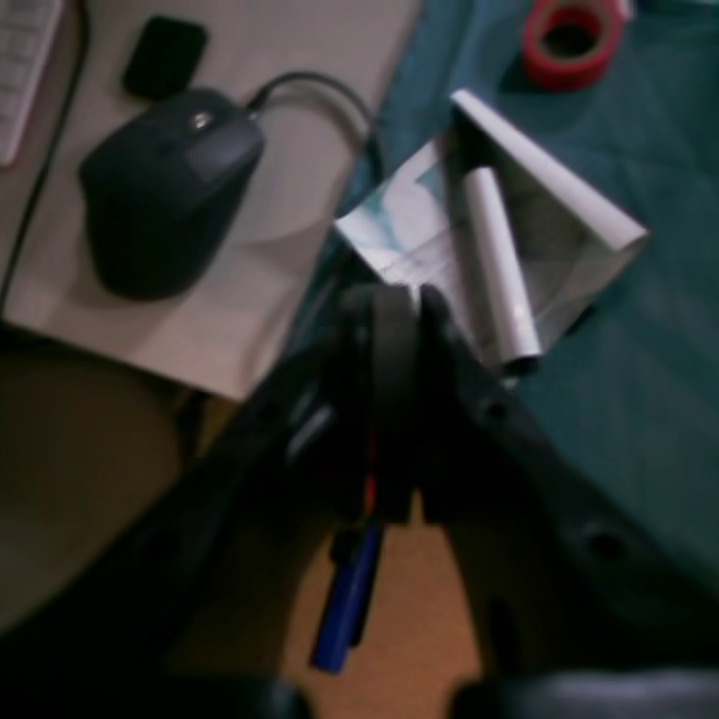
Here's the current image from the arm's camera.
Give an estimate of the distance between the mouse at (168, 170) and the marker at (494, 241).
16.1 centimeters.

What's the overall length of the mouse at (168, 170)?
11.7 centimeters.

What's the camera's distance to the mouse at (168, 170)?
26.8 centimeters.

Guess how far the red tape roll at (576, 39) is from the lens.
28.5 centimeters.

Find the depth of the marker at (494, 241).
26.1 centimeters.

